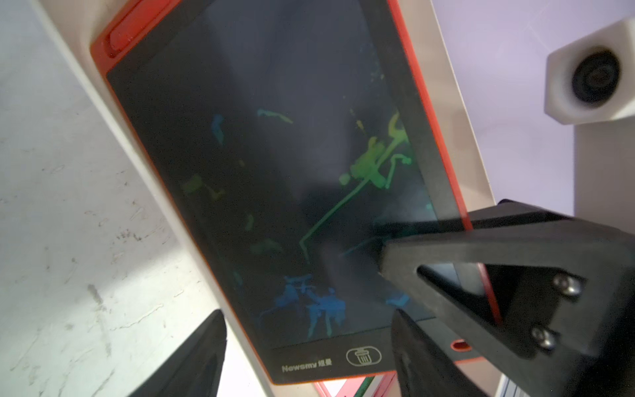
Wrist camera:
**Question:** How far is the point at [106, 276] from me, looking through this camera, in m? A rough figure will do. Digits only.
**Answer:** 0.12

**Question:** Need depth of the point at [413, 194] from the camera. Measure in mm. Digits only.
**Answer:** 102

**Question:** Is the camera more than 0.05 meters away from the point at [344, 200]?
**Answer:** Yes.

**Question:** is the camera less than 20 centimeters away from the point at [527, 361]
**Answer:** Yes.

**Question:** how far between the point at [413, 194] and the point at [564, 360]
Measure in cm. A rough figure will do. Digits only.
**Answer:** 8

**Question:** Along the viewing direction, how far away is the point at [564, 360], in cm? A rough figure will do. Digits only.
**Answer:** 8

